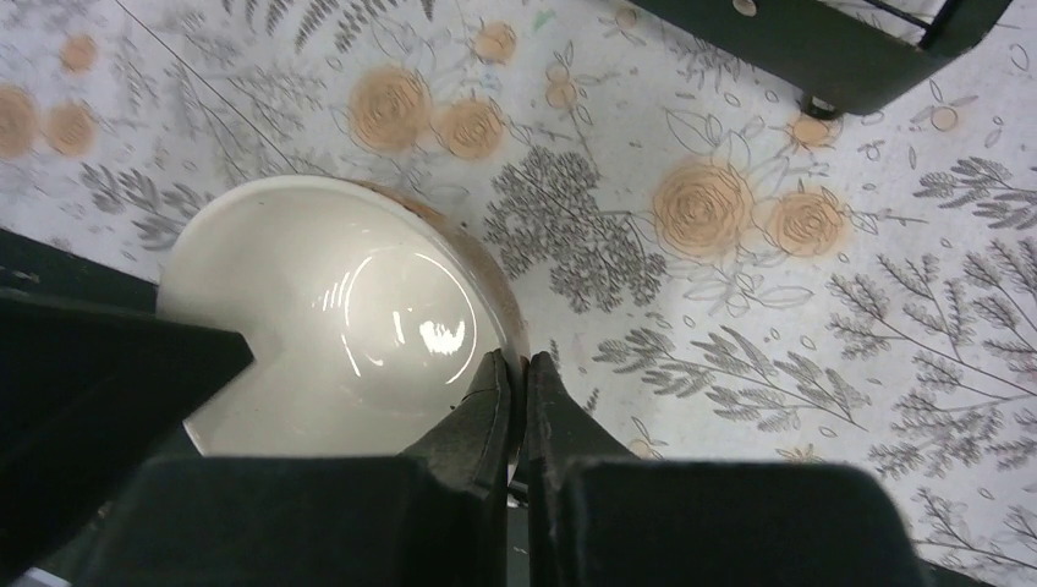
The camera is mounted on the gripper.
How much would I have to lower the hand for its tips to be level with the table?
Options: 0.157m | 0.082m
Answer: 0.082m
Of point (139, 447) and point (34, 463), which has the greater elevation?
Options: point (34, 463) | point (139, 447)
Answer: point (34, 463)
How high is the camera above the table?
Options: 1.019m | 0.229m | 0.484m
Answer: 0.229m
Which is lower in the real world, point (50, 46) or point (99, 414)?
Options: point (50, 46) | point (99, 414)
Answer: point (50, 46)
